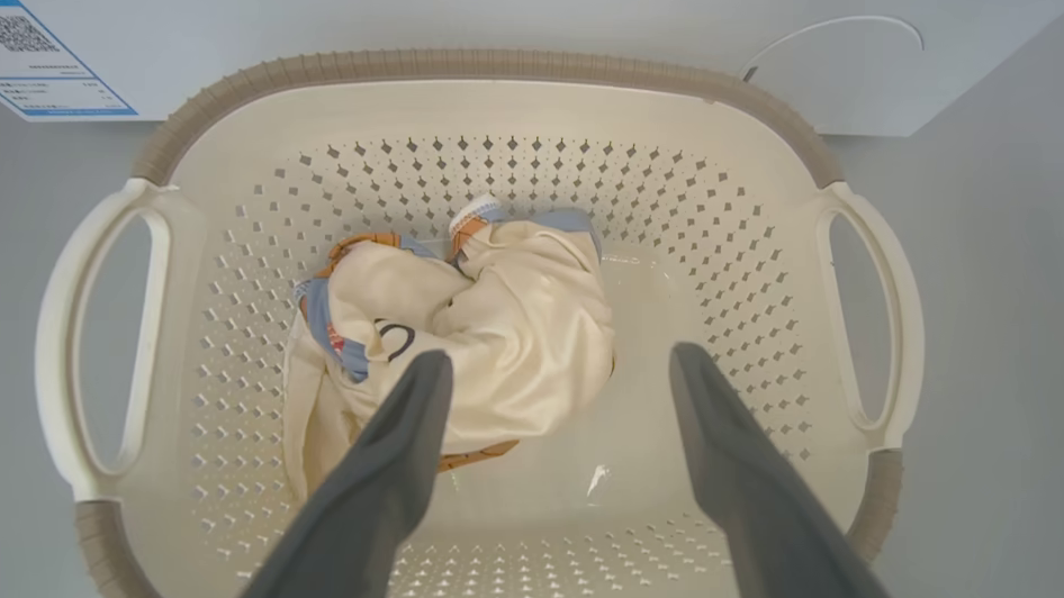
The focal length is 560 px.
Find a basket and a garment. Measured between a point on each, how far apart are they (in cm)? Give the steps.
Basket: pixel (559, 574), depth ≈ 23.4 cm
Garment: pixel (504, 305), depth ≈ 23.0 cm
Difference in the image plane ≈ 11.6 cm
Depth difference = 23.4 − 23.0 = 0.4 cm
Straight-line distance = √(difference in the image plane² + depth difference²) = √(11.6² + 0.4²) = 11.6 cm
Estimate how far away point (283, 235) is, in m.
0.26
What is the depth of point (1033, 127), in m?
0.42
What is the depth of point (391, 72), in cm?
22.7
